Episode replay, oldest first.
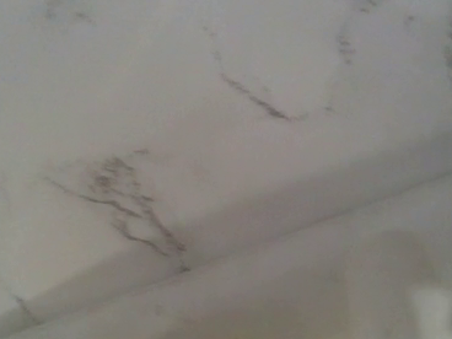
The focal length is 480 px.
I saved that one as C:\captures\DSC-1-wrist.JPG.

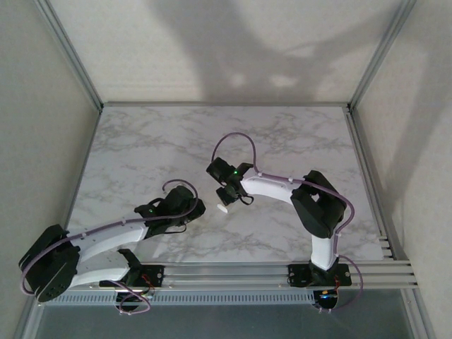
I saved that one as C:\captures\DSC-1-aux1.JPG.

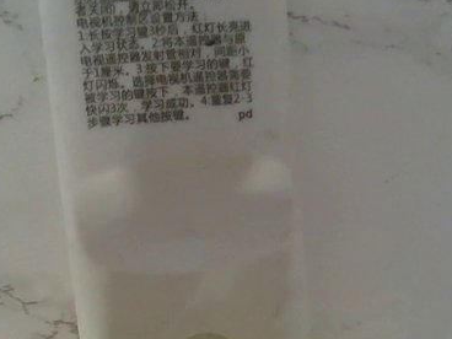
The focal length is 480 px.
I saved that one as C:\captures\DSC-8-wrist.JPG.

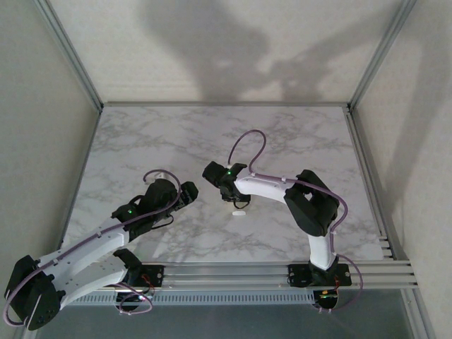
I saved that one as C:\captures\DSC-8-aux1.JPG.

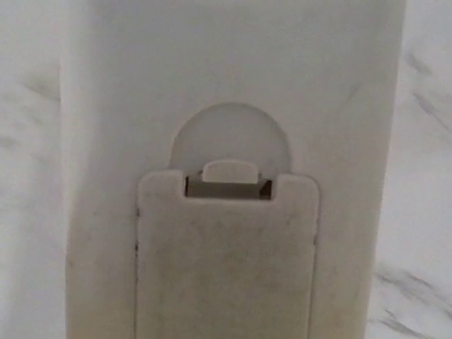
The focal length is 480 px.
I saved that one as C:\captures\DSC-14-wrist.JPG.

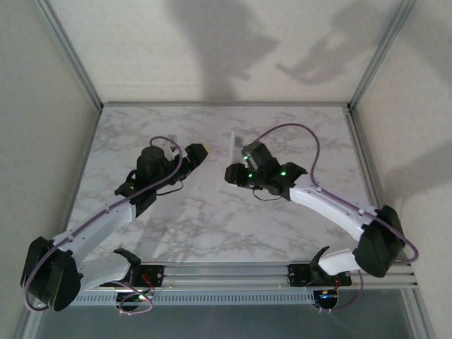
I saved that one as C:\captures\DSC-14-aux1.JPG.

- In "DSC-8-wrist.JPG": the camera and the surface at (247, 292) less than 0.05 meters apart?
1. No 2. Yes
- 1
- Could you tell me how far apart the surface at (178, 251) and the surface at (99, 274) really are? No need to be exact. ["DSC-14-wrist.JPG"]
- 0.01 meters
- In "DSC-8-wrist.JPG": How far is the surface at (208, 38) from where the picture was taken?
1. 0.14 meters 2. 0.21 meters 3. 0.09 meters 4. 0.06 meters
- 3
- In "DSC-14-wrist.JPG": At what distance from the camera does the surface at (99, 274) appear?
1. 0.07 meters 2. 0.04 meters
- 1
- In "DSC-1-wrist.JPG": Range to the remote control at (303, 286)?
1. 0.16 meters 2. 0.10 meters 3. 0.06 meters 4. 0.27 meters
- 2
